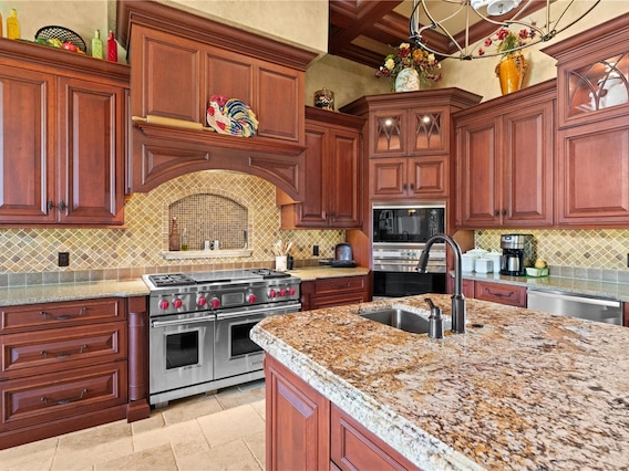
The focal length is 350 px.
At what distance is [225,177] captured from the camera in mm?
3409

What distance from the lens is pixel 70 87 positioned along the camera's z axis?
2460mm

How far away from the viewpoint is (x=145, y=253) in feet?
10.0

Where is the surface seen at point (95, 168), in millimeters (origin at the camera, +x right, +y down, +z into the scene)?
(-1580, -484, 2553)

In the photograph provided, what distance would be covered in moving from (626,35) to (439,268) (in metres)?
2.19

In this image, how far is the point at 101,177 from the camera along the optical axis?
2572 millimetres

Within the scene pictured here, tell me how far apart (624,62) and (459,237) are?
1831 millimetres

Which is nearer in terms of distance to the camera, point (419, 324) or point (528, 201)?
point (419, 324)

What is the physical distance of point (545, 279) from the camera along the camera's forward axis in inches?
119

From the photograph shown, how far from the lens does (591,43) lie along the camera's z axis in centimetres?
257

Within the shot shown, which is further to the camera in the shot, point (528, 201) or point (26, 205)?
point (528, 201)

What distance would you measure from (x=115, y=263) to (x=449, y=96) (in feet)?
11.2

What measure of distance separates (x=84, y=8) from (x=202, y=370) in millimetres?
3019

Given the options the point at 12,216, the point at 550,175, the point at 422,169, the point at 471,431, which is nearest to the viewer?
the point at 471,431

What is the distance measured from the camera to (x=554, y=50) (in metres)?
2.74

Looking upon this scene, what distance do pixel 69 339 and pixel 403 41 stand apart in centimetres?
415

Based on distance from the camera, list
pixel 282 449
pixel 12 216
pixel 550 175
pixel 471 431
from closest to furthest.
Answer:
pixel 471 431
pixel 282 449
pixel 12 216
pixel 550 175

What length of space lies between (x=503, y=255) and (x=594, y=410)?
2.86m

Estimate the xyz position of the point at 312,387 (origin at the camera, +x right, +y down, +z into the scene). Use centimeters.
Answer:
(0, 45, 104)

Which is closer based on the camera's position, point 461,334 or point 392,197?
point 461,334

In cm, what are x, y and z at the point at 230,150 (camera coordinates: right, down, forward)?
(-70, -71, 297)

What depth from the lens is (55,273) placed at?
2.71 m

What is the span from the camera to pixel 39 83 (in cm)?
238
